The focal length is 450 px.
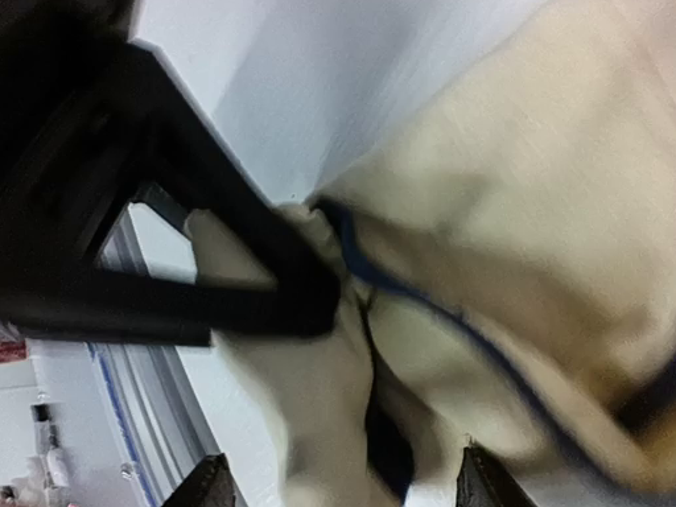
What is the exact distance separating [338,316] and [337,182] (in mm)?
39

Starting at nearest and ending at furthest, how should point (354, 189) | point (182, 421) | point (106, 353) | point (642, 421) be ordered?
point (642, 421) < point (354, 189) < point (182, 421) < point (106, 353)

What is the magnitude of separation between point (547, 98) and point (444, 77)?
28mm

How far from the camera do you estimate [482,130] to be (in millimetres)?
96

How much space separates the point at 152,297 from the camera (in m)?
0.084

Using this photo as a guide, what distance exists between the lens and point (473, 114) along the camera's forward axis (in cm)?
9.7

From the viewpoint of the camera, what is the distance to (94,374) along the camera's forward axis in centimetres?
29.7

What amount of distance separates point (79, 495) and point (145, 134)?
0.599 m

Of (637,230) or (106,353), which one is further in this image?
(106,353)

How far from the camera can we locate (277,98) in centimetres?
15.1

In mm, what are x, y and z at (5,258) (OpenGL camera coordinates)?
(-56, -1, -63)

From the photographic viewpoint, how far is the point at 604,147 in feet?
0.252

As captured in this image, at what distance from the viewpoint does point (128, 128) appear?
0.296ft

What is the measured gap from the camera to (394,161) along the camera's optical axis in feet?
0.373

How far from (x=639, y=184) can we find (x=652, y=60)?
2.5cm

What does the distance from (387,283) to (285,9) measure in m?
0.108

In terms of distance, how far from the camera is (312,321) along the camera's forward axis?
4.18 inches

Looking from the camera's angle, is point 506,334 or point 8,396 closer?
point 506,334

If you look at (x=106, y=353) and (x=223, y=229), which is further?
(x=106, y=353)

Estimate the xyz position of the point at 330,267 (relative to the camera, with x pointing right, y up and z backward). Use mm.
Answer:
(-2, -4, -116)

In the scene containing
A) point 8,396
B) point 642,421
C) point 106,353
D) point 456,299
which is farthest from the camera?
point 8,396

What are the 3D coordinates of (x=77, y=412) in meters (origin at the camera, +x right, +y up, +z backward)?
(-0.266, -0.163, -0.393)

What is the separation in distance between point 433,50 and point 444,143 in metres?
0.025
